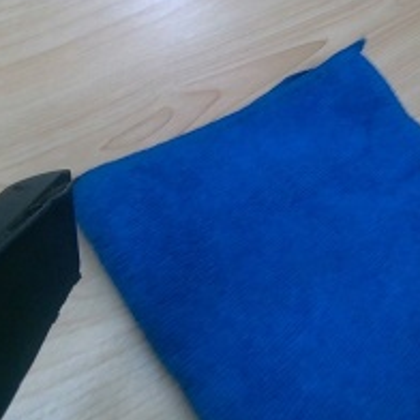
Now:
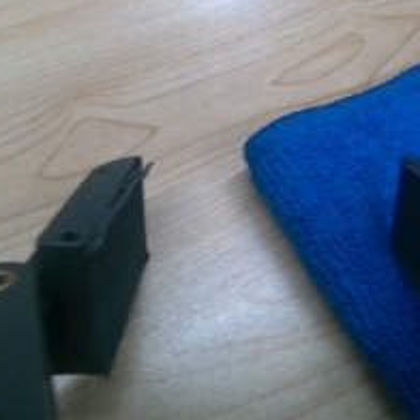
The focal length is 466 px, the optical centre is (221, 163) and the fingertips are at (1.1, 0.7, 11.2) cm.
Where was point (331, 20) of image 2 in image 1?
[151, 98]
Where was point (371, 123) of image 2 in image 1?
[155, 168]
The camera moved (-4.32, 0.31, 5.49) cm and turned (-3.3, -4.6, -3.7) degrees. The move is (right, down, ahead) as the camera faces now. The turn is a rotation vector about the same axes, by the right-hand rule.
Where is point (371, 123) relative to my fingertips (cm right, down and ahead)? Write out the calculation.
In image 1: (155, 168)
Lens distortion: small
Corrected for the turn = (155, 168) rotated by (3.3, 4.6, 3.7) degrees = (193, 138)
Disparity in x = 193 - 371 = -178 px
Pixels from centre = 193 - 221 = -28 px
Depth = (focal length * move right - pixels from centre * move ahead) / disparity = (466 * (-4.32) - (-28) * 5.49) / (-178) = (-2013.12 - (-153.72)) / (-178) = -1859.4 / (-178) = 10.4 cm
Right of the camera = (x - centre x) * depth / focal length = (371 - 221) * 10.4 / 466 = 3.3 cm
Down from the camera = (y - centre y) * depth / focal length = (123 - 163) * 10.4 / 466 = -0.9 cm
From the fingertips = (right, down, depth) - fingertips = (3.3, -0.9, 10.4) - (1.1, 0.7, 11.2) = (2.2, -1.6, -0.8) cm
If I closed now, would that point be between the fingertips? maybe
